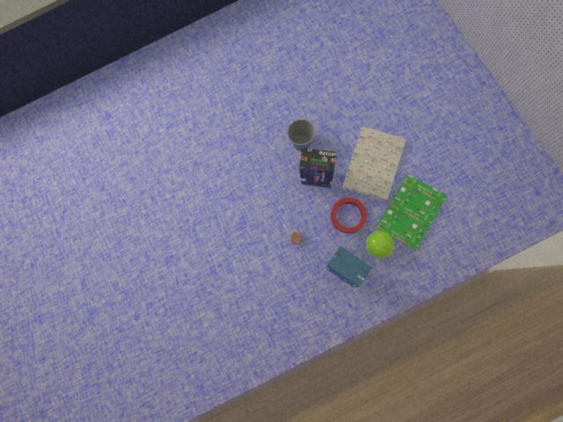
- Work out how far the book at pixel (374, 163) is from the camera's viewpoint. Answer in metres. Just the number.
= 1.092
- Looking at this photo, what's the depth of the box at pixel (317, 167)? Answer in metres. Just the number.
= 0.951
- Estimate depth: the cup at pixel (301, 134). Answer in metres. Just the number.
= 1.142
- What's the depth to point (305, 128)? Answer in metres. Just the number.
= 1.109
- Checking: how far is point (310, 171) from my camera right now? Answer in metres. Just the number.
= 0.977
